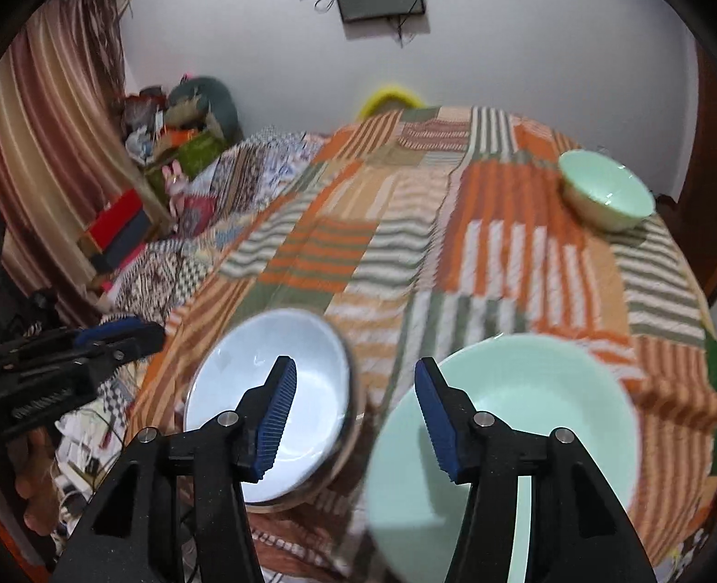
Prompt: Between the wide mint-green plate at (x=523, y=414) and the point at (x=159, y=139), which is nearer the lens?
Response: wide mint-green plate at (x=523, y=414)

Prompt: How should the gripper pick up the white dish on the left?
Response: Grip it gently by the rim and keep it steady while lifting so it doesn't slip.

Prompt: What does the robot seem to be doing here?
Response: It seems to be getting ready to pick up or move dishes on a cloth-covered surface.

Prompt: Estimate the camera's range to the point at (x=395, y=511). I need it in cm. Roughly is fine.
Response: 13

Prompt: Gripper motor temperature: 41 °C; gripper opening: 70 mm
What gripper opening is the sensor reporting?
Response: The sensor reports a gripper opening of 70 mm.

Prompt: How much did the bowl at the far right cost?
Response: Can't tell from the photo.

